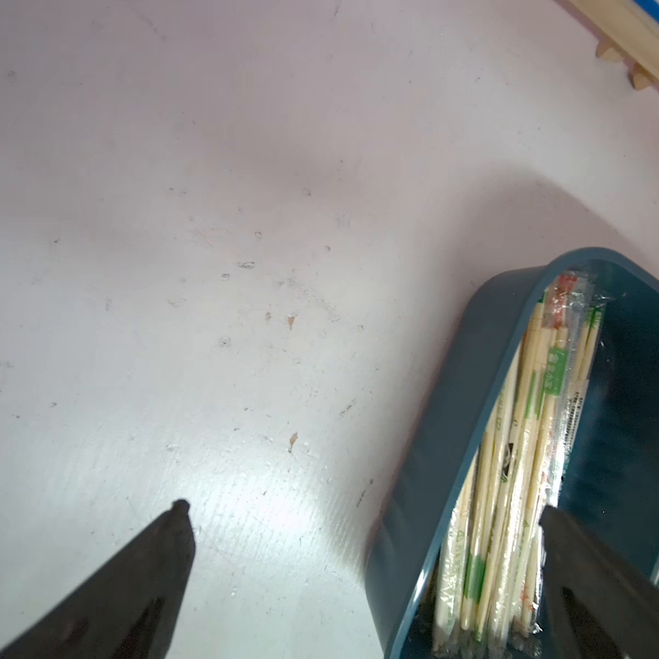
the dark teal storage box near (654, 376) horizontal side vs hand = Right
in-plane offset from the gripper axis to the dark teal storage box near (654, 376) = Right: 7.9 in / down: 2.2 in
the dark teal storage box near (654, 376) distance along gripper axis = 5.8 in
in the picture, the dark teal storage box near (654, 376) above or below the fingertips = Above
